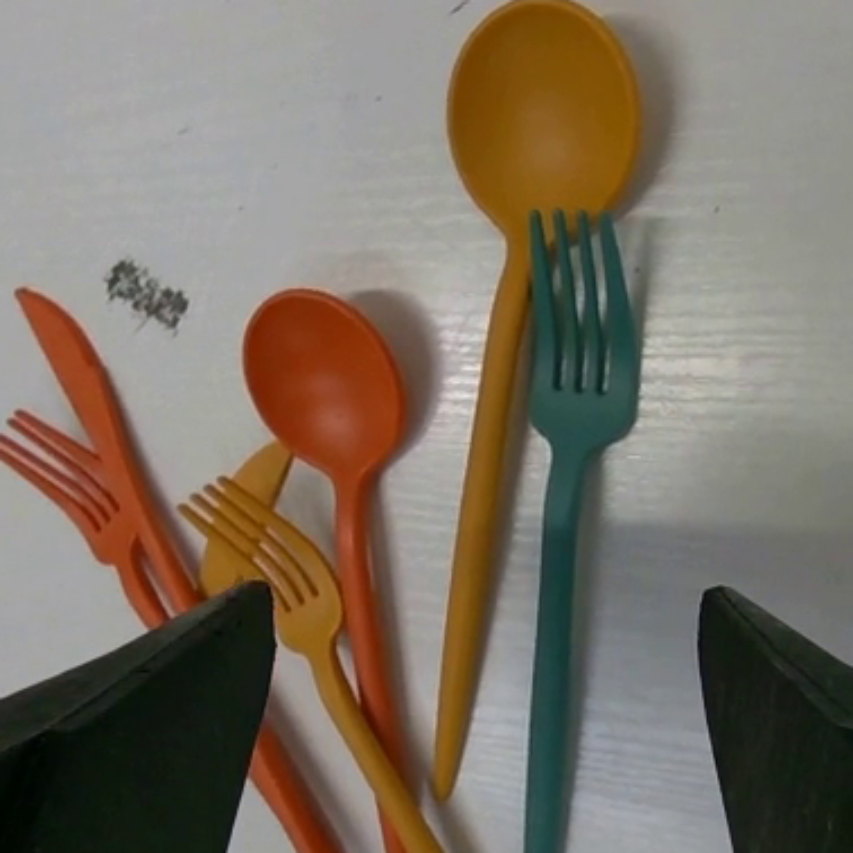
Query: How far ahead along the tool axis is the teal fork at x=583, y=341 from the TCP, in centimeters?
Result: 6.0 centimeters forward.
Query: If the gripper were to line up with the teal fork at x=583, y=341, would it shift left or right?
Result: For the teal fork at x=583, y=341, it's right.
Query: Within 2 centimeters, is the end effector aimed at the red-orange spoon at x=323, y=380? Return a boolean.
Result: False
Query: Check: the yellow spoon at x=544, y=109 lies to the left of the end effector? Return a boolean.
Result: False
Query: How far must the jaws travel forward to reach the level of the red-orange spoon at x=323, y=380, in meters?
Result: Approx. 0.068 meters.
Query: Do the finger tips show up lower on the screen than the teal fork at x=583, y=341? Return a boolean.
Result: True.
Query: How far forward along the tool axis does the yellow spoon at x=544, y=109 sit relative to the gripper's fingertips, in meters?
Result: About 0.086 meters, forward only.
